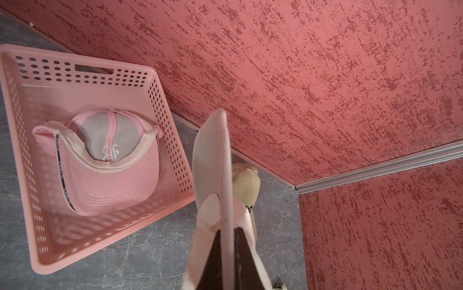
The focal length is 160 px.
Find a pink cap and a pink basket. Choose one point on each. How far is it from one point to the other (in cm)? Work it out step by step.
Pink cap: pixel (103, 146), depth: about 35.1 cm
Pink basket: pixel (49, 90), depth: about 33.8 cm
Offset across the image: about 15.2 cm
Depth offset = 35.1 - 33.8 = 1.3 cm
Straight-line distance = sqrt(offset across the image^2 + depth offset^2) = sqrt(15.2^2 + 1.3^2) = 15.3 cm
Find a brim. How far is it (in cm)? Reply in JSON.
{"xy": [97, 193], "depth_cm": 31.4}
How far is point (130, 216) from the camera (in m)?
0.346
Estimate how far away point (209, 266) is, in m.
0.067
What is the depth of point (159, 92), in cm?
42.6
